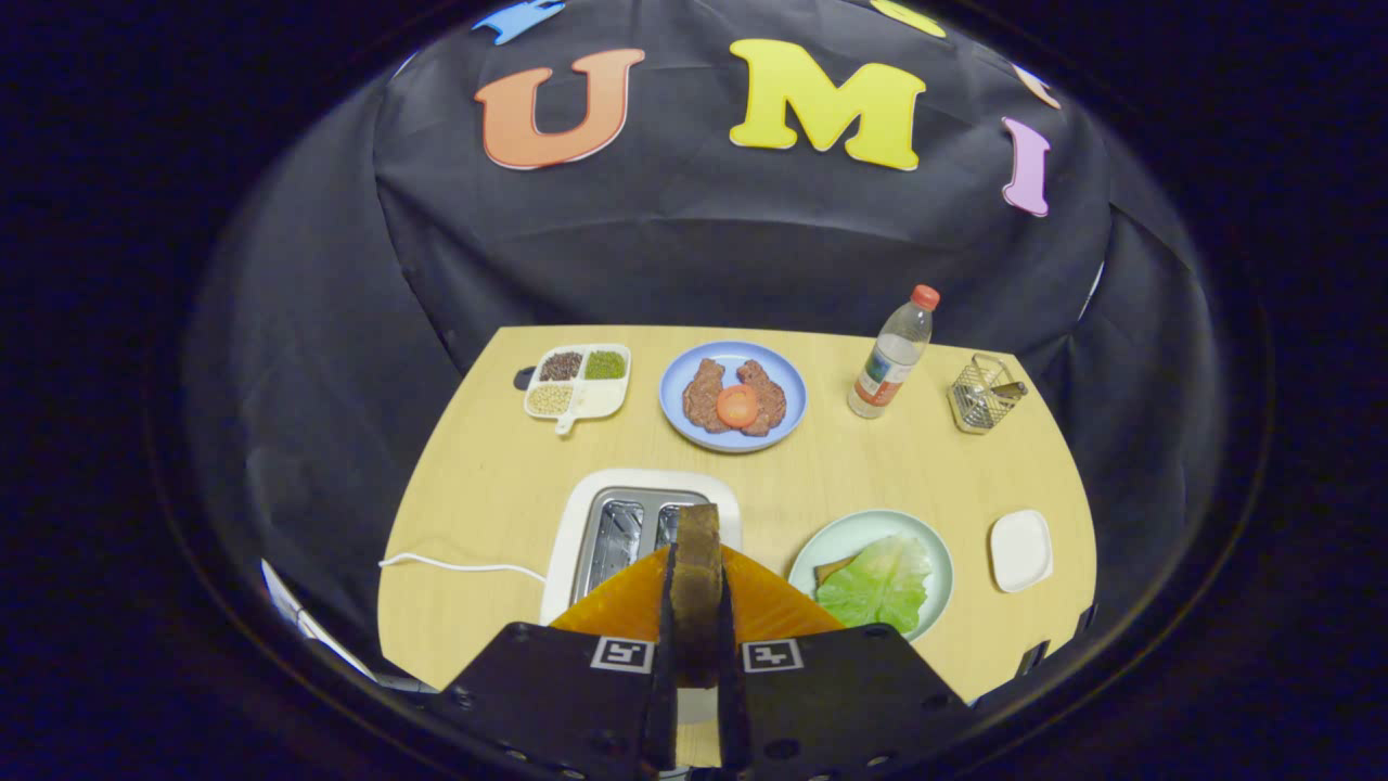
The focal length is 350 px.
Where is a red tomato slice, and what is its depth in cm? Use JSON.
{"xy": [740, 397], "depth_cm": 47.6}
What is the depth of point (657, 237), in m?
0.596
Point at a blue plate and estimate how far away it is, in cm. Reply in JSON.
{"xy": [730, 354], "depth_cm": 55.9}
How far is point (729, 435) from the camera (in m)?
0.456
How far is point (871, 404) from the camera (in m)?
0.469
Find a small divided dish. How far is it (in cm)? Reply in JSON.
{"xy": [570, 397], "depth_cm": 47.4}
